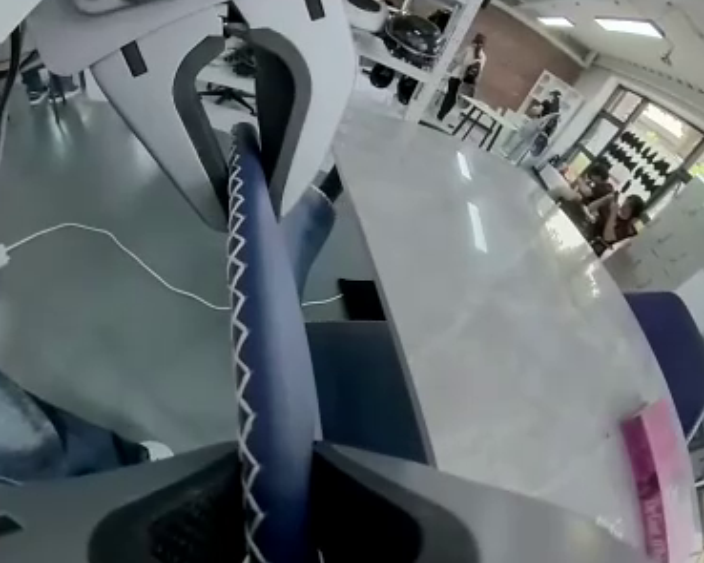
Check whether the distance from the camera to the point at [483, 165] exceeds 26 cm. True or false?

True.

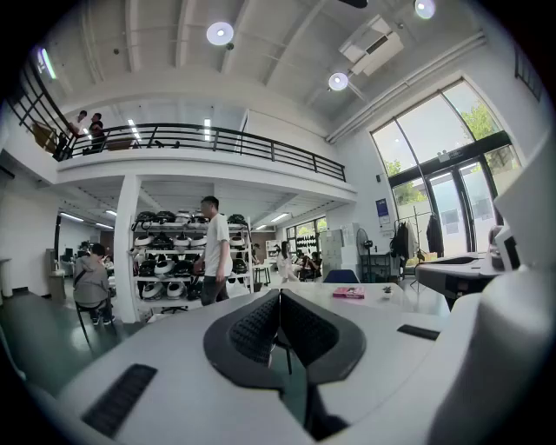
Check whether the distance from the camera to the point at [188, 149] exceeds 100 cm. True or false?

True.

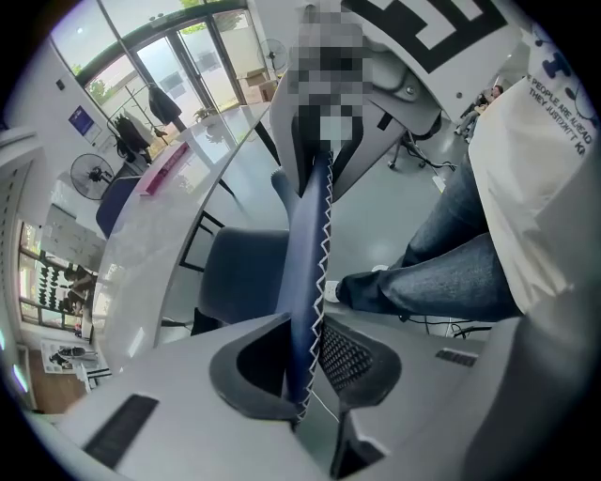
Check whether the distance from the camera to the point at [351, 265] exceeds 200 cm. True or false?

False.

